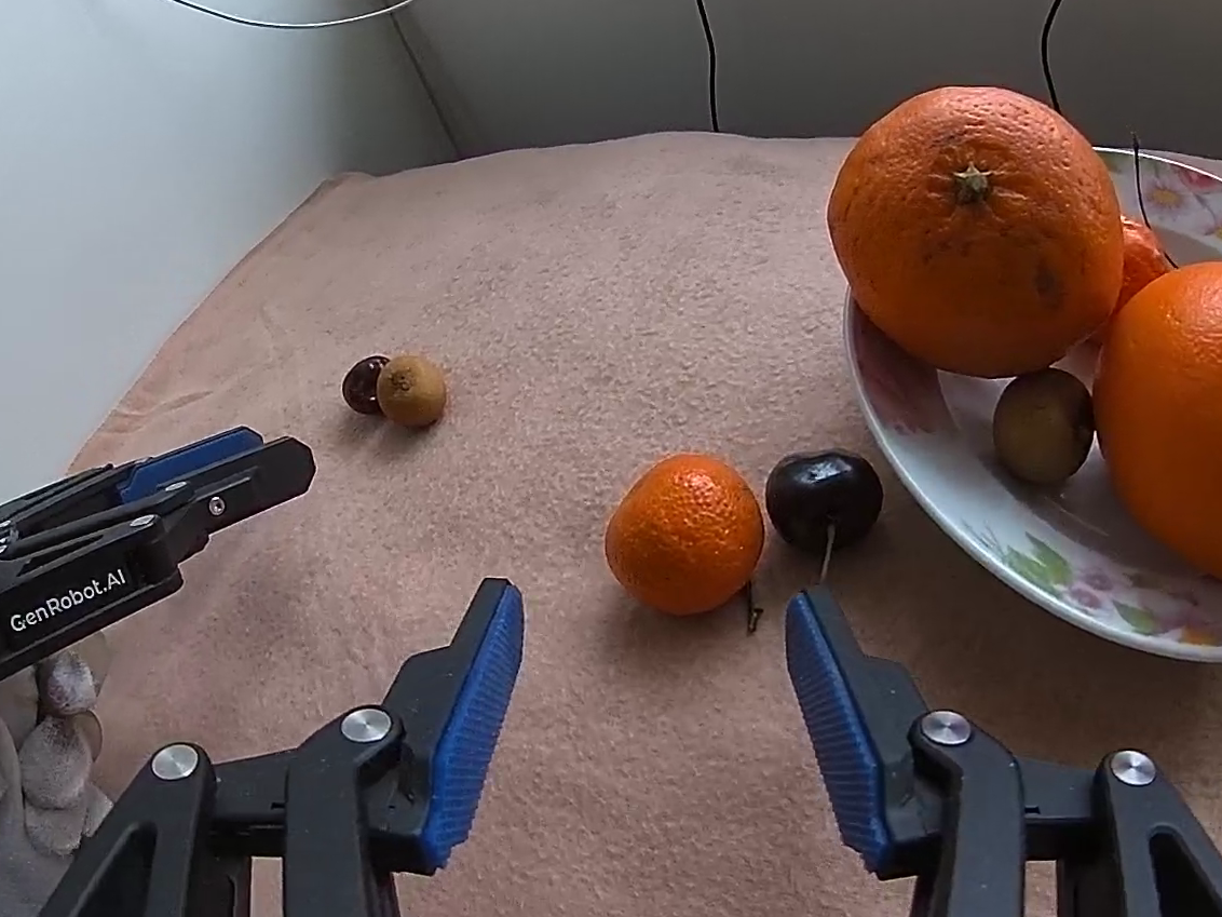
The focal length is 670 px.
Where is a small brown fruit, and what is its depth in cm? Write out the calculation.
Location: (411, 385)
Endpoints: (411, 355), (411, 427)
Size in pixels = 427 - 355 = 72 px
True size ≈ 2.5 cm
Distance = focal length * true size / size in pixels = 670 * 2.5 / 72 = 23.3 cm
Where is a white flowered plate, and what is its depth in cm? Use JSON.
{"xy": [1064, 550], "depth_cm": 11.8}
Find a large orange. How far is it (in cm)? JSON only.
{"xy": [975, 218], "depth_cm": 12.0}
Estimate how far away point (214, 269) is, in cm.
37.1
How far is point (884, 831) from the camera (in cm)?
6.3
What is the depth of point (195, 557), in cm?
22.1
